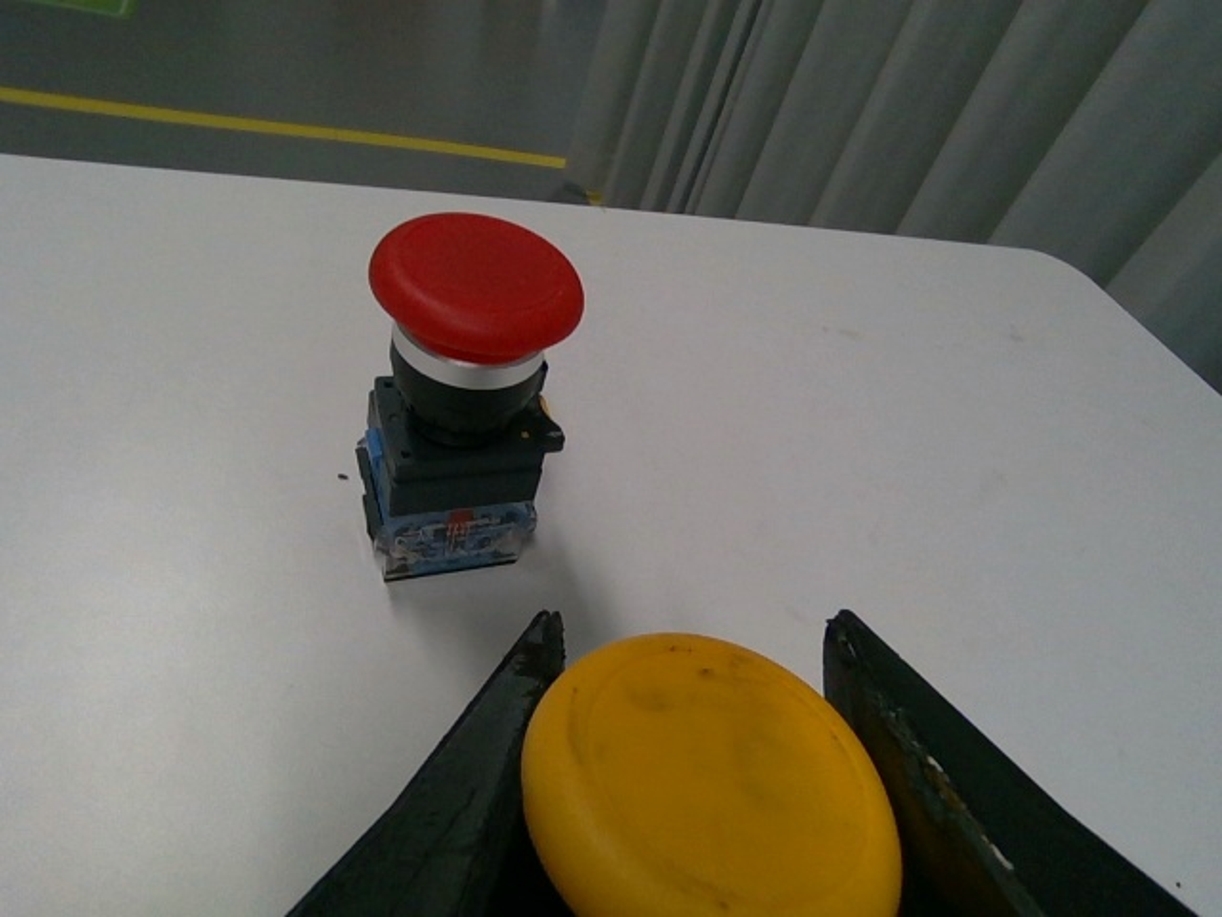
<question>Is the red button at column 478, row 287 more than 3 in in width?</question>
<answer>no</answer>
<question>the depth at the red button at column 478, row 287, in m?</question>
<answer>~0.126 m</answer>
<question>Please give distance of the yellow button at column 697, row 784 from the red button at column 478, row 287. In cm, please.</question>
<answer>~8.7 cm</answer>
